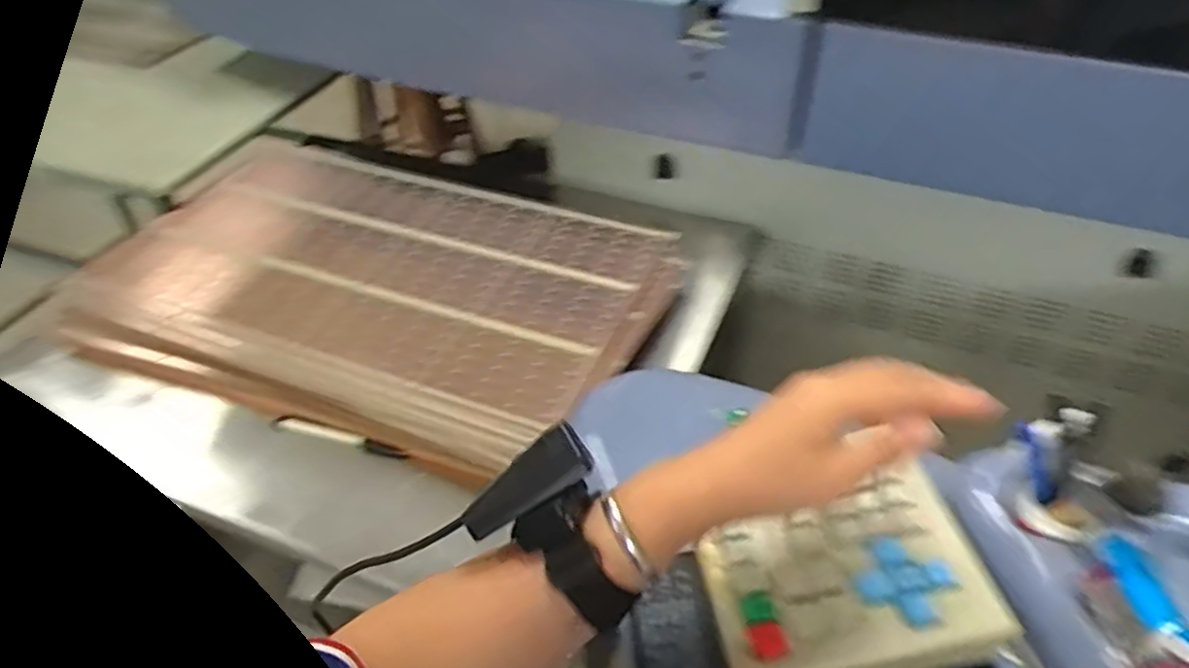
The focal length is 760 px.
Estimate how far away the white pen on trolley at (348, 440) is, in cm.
73.0
